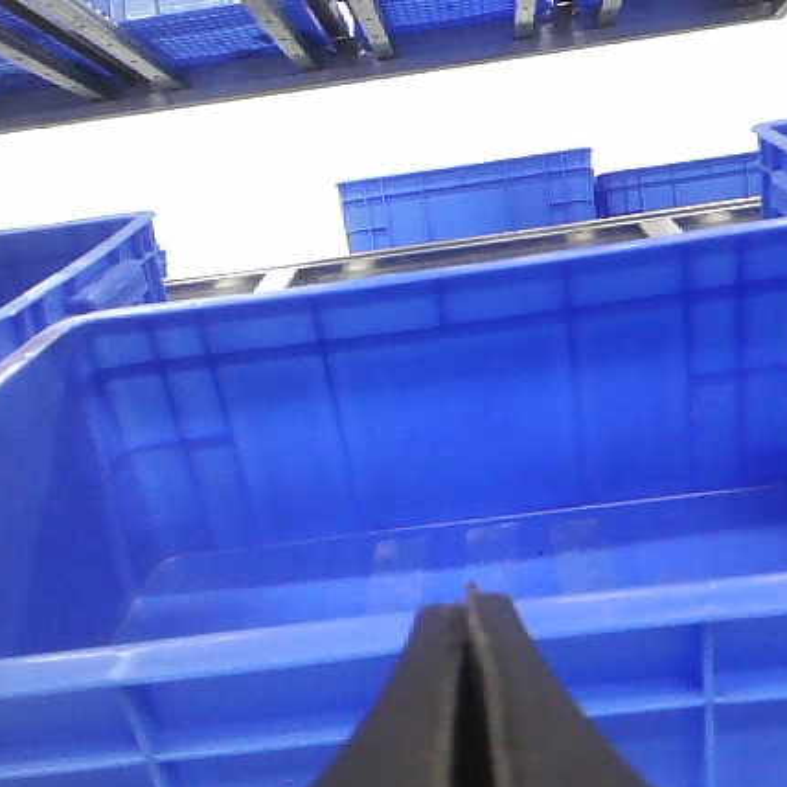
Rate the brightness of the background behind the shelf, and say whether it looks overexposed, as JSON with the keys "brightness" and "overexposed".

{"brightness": "very bright", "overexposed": true}

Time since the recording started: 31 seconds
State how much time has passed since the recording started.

31 seconds have passed since the recording started.

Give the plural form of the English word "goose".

The plural of "goose" is "geese".

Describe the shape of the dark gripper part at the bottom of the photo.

It tapers upward to a narrow, blunt tip, like a wedge with a groove down the middle.

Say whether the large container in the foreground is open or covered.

It is open at the top, with no lid on it.

